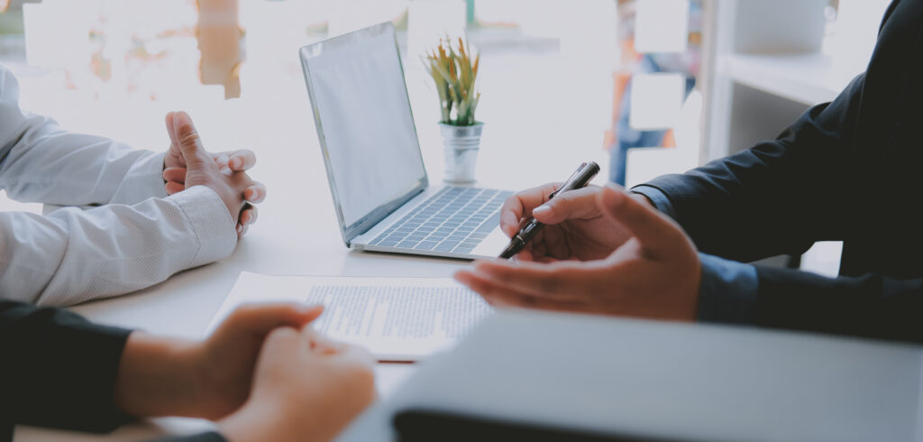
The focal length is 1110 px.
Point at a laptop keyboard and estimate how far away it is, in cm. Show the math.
Pixel: (448, 220)
Opposite edges: (372, 244), (508, 197)
Size in the image = sqrt((508 - 372)**2 + (244 - 197)**2) = 144 px
True size ~ 15.7 cm
Depth = focal length * true size / size in the image = 1110 * 15.7 / 144 = 121.0 cm
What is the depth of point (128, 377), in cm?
81.1
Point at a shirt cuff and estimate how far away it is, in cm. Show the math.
Pixel: (207, 224)
Opposite edges: (193, 187), (221, 257)
Size in the image = sqrt((221 - 193)**2 + (257 - 187)**2) = 75 px
True size ~ 7.4 cm
Depth = focal length * true size / size in the image = 1110 * 7.4 / 75 = 109.5 cm
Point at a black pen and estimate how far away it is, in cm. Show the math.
Pixel: (536, 225)
Opposite edges: (502, 257), (594, 162)
Size in the image = sqrt((594 - 502)**2 + (257 - 162)**2) = 132 px
True size ~ 12.8 cm
Depth = focal length * true size / size in the image = 1110 * 12.8 / 132 = 107.6 cm
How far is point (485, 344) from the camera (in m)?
0.60
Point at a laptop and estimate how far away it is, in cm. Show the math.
Pixel: (388, 157)
Opposite edges: (319, 42), (449, 256)
Size in the image = sqrt((449 - 319)**2 + (256 - 42)**2) = 250 px
True size ~ 27.1 cm
Depth = focal length * true size / size in the image = 1110 * 27.1 / 250 = 120.3 cm
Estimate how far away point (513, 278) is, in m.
0.81
